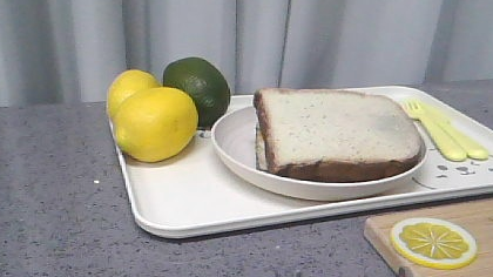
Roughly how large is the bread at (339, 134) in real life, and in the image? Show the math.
Actual span ≈ 14.3 cm
Edges: (259, 133), (421, 137)
Apparent span = √((421 - 259)² + (137 - 133)²) = 162 px
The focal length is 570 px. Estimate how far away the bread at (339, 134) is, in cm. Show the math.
Depth = focal length × actual span / apparent span = 570 × 14.3 / 162 = 50.3 cm
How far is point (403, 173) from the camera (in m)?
0.48
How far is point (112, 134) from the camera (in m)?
0.58
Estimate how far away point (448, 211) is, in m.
0.45
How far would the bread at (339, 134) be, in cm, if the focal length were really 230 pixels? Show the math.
Depth = focal length × actual span / apparent span = 230 × 14.3 / 162 = 20.3 cm
